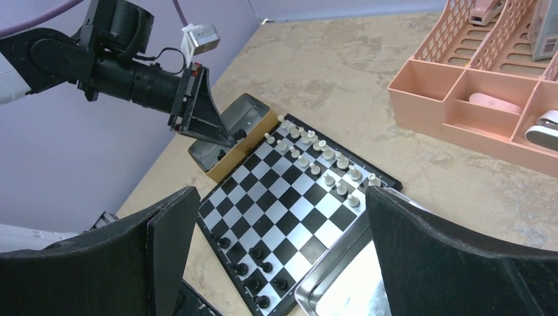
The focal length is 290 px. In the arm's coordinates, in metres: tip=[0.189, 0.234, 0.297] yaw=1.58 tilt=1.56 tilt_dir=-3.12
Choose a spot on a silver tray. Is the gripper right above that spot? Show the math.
Silver tray: at (339, 289)
Going straight down, the gripper lands at: (384, 300)
Error right in the picture ≈ -0.056 m
Error up in the picture ≈ 0.020 m
Picture right, in the arm's axes = (cos(yaw), sin(yaw)) = (cos(1.58), sin(1.58)) = (-0.009, 1.000)
Picture up, in the arm's axes = (-sin(yaw), cos(yaw)) = (-1.000, -0.009)
Move = error right · picture right + error up · picture up = -0.056 · (-0.009, 1.000) + 0.020 · (-1.000, -0.009) = (-0.019, -0.056) m
New position = tip + move = (0.189, 0.234) + (-0.019, -0.056) = (0.170, 0.178) m
Length of the move = √((-0.019)² + (-0.056)²) = 0.059 m
Lined up (within 0.02 m)? 0.059 ≥ 0.02, so no
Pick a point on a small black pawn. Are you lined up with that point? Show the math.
Small black pawn: at (260, 299)
Going straight down, the gripper lands at: (384, 300)
Error right in the picture ≈ -0.162 m
Error up in the picture ≈ 0.012 m
Picture right, in the arm's axes = (cos(yaw), sin(yaw)) = (cos(1.58), sin(1.58)) = (-0.009, 1.000)
Picture up, in the arm's axes = (-sin(yaw), cos(yaw)) = (-1.000, -0.009)
Move = error right · picture right + error up · picture up = -0.162 · (-0.009, 1.000) + 0.012 · (-1.000, -0.009) = (-0.011, -0.162) m
New position = tip + move = (0.189, 0.234) + (-0.011, -0.162) = (0.178, 0.072) m
Length of the move = √((-0.011)² + (-0.162)²) = 0.162 m
Lined up (within 0.02 m)? 0.162 ≥ 0.02, so no
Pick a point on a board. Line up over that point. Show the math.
Board: at (272, 210)
Going straight down, the gripper lands at: (384, 300)
Error right in the picture ≈ -0.152 m
Error up in the picture ≈ 0.153 m
Picture right, in the arm's axes = (cos(yaw), sin(yaw)) = (cos(1.58), sin(1.58)) = (-0.009, 1.000)
Picture up, in the arm's axes = (-sin(yaw), cos(yaw)) = (-1.000, -0.009)
Move = error right · picture right + error up · picture up = -0.152 · (-0.009, 1.000) + 0.153 · (-1.000, -0.009) = (-0.152, -0.153) m
New position = tip + move = (0.189, 0.234) + (-0.152, -0.153) = (0.037, 0.081) m
Length of the move = √((-0.152)² + (-0.153)²) = 0.216 m
Lined up already (within 0.02 m)? 0.216 ≥ 0.02, so no
